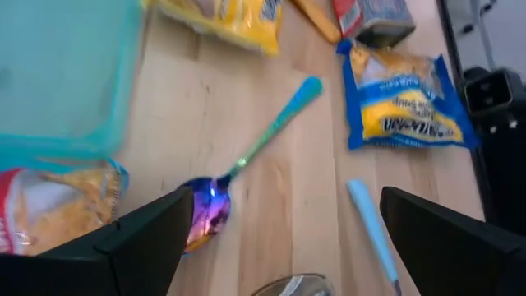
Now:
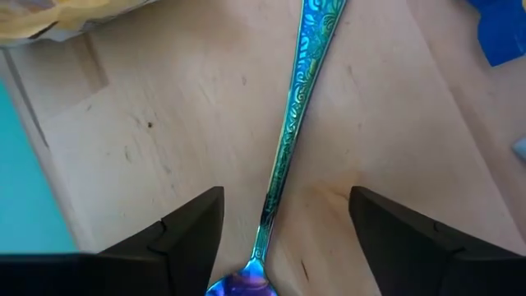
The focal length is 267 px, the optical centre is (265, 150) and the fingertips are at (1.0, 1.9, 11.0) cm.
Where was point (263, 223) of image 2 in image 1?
[243, 158]
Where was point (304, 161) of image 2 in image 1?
[272, 146]
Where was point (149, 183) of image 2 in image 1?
[191, 113]
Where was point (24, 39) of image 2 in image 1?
[181, 17]
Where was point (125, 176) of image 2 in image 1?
[180, 103]
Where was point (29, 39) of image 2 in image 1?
[184, 19]
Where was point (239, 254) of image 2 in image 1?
[220, 168]
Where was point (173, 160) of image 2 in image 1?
[210, 111]
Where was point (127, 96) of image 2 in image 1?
[203, 72]
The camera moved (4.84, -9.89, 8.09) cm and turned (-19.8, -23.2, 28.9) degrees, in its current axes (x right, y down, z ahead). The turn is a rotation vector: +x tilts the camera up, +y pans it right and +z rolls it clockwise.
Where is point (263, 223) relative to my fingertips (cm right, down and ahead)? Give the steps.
Match in image 1: (243, 158)
Lens distortion: small
Without the rotation = (243, 158) rotated by (19.8, 23.2, -28.9) degrees = (334, 45)
Parallax in y = 45 - 223 = -178 px
Pixels from centre = 45 - 150 = -105 px
Depth = (focal length * move down - pixels from centre * move ahead) / parallax = (267 * (-9.89) - (-105) * 8.09) / (-178) = (-2640.63 - (-849.45)) / (-178) = -1791.18 / (-178) = 10.1 cm
Right of the camera = (x - centre x) * depth / focal length = (263 - 265) * 10.1 / 267 = -0.1 cm
Down from the camera = (y - centre y) * depth / focal length = (223 - 150) * 10.1 / 267 = 2.8 cm
Offset = (right, down, depth) - fingertips = (-0.1, 2.8, 10.1) - (1.0, 1.9, 11.0) = (-1.1, 0.9, -0.9) cm
Between the fingers? yes
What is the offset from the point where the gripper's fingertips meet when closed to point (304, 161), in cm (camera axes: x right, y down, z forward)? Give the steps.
Match in image 1: (272, 146)
Lens distortion: small
Without the rotation = (272, 146) rotated by (19.8, 23.2, -28.9) degrees = (359, 13)
Parallax in y = 13 - 161 = -148 px
Pixels from centre = 13 - 150 = -137 px
Depth = (focal length * move down - pixels from centre * move ahead) / parallax = (267 * (-9.89) - (-137) * 8.09) / (-148) = (-2640.63 - (-1108.33)) / (-148) = -1532.3 / (-148) = 10.4 cm
Right of the camera = (x - centre x) * depth / focal length = (304 - 265) * 10.4 / 267 = 1.5 cm
Down from the camera = (y - centre y) * depth / focal length = (161 - 150) * 10.4 / 267 = 0.4 cm
Offset = (right, down, depth) - fingertips = (1.5, 0.4, 10.4) - (1.0, 1.9, 11.0) = (0.5, -1.5, -0.6) cm
Between the fingers? maybe
